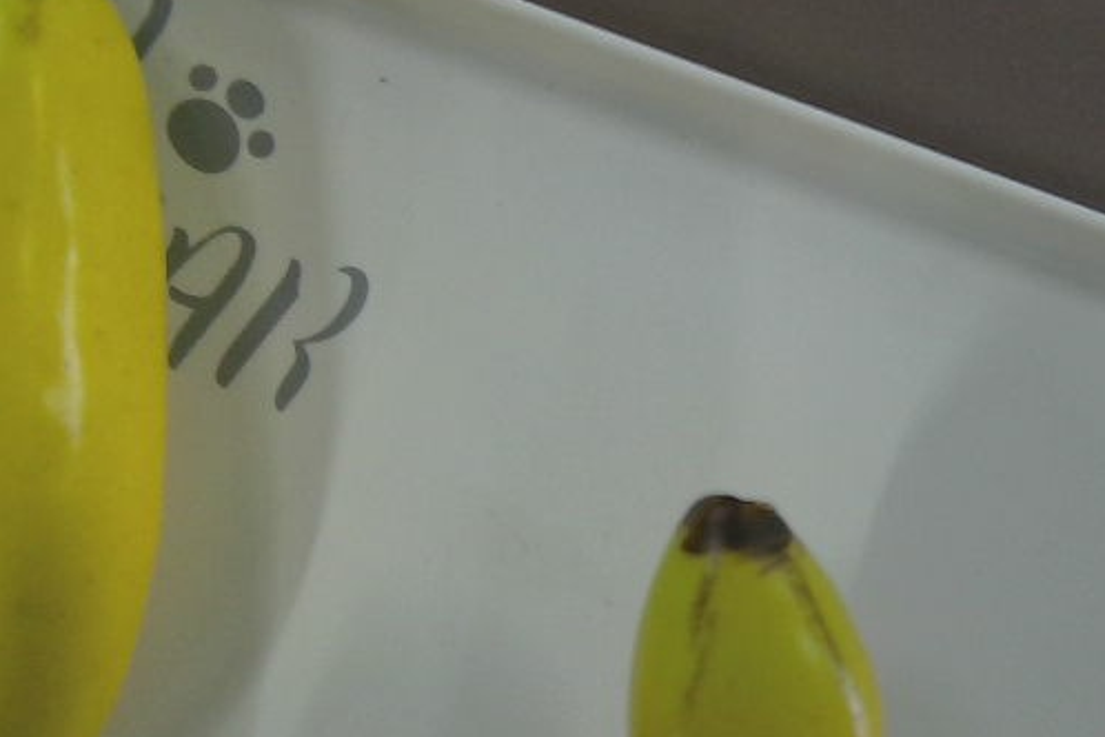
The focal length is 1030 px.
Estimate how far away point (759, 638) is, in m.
0.129
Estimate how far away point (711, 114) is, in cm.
18.9
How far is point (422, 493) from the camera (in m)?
0.189
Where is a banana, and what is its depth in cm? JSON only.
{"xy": [753, 675], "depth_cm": 12.8}
